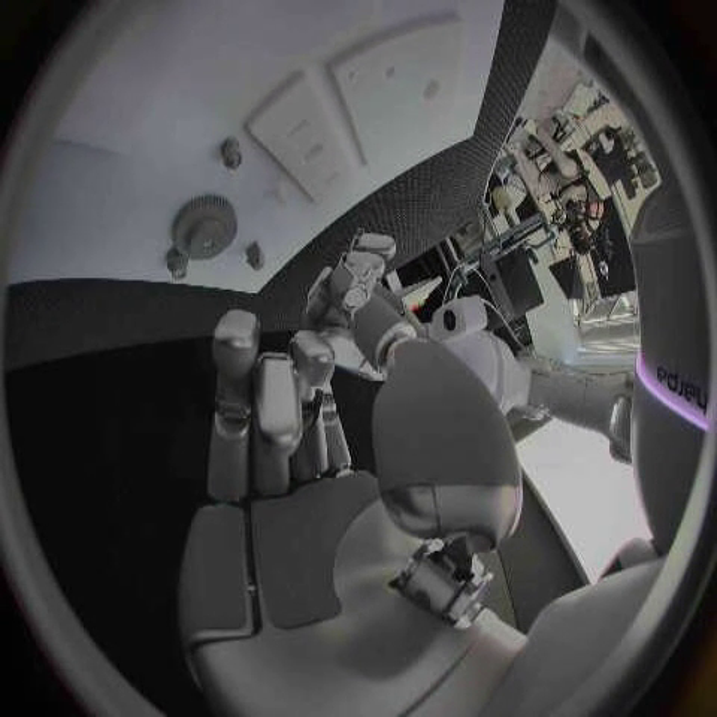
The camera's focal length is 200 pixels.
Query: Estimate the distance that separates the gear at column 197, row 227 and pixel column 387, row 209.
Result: ~27.5 cm
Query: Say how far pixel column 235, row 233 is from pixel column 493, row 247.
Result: ~128.7 cm
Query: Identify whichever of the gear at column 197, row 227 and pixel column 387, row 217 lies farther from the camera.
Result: pixel column 387, row 217
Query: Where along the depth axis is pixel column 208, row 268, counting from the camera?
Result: ~19.2 cm
